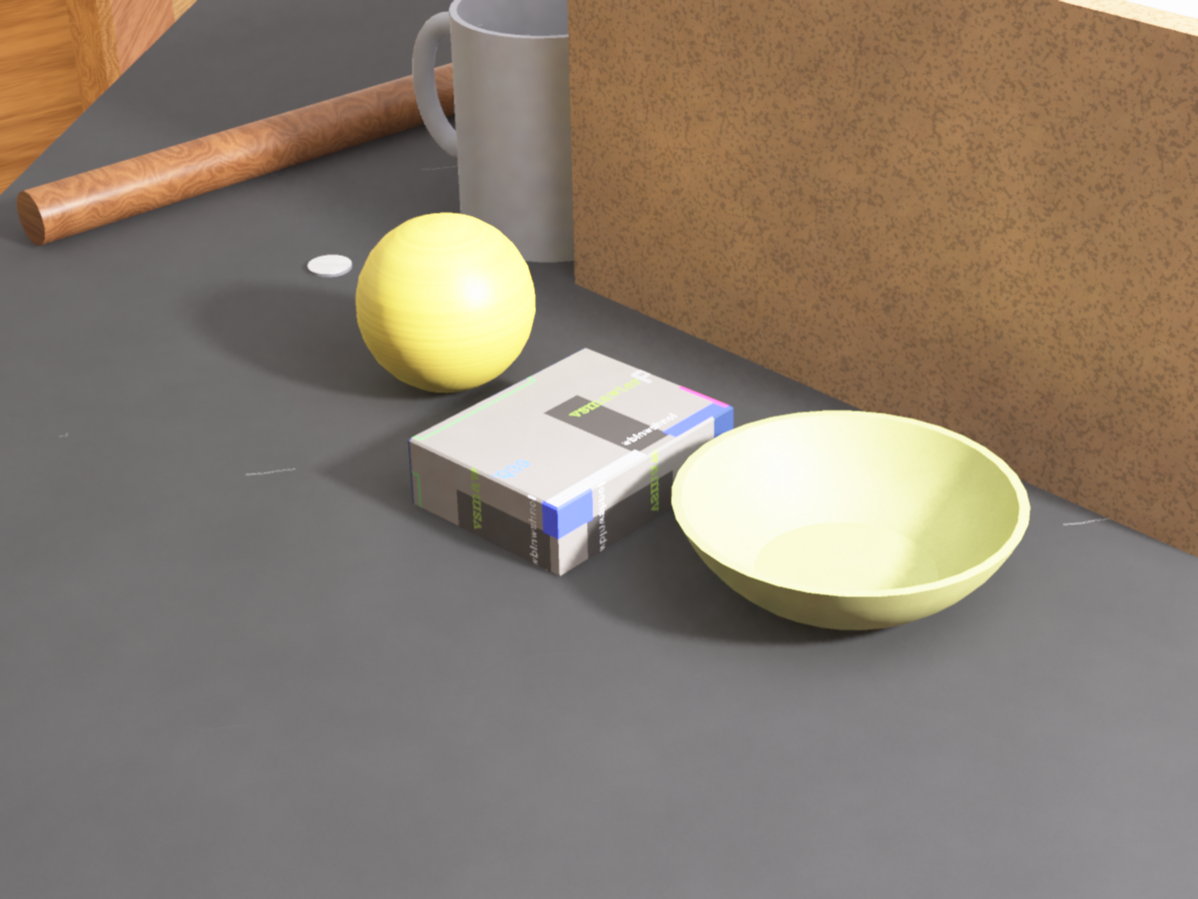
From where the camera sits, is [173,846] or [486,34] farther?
[486,34]

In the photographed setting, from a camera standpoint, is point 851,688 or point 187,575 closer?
point 851,688

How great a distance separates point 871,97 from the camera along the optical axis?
700 mm

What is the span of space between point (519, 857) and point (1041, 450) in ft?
0.835

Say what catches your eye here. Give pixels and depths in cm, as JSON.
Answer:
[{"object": "bowl", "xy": [850, 515], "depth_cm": 68.4}, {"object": "box", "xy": [564, 458], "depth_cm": 67.9}]

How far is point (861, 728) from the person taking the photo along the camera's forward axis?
594 mm

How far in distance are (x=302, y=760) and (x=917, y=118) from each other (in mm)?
295

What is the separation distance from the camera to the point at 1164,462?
66.4 centimetres

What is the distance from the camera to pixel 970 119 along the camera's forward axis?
0.672m

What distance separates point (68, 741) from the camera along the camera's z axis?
59.5 cm

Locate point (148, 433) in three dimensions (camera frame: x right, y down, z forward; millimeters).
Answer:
(-165, -6, 753)

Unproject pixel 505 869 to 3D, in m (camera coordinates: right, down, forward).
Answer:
(-0.025, 0.111, 0.544)

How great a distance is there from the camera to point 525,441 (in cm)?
68.9

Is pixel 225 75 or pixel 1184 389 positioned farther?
pixel 225 75

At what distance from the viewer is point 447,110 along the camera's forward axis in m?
1.012

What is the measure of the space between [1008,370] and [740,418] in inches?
4.13

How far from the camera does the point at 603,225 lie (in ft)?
2.721

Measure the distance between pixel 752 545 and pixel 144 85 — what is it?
1.791 feet
